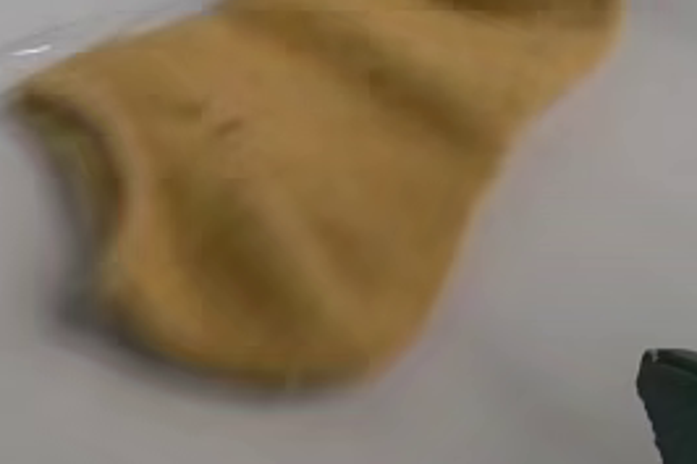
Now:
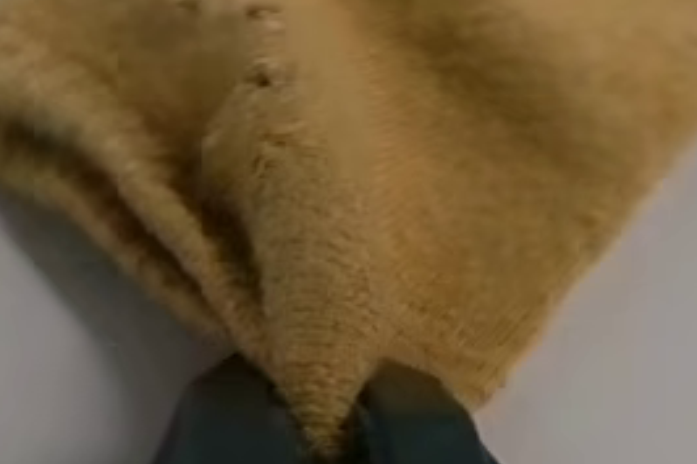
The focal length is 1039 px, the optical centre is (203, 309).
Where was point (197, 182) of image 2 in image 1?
moved
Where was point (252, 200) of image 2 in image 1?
moved
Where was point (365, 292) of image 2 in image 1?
moved
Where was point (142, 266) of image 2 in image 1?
moved
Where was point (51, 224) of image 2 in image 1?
moved
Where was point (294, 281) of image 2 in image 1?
moved
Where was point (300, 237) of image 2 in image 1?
moved
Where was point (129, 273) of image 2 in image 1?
moved
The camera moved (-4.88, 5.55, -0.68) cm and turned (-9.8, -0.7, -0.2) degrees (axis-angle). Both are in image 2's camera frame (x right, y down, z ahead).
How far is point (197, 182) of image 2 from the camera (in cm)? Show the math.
In image 1: it moved, so can't triangulate
Estimated depth ≈ 10.1 cm
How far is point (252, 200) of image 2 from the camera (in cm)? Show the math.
In image 1: it moved, so can't triangulate
Estimated depth ≈ 9.6 cm
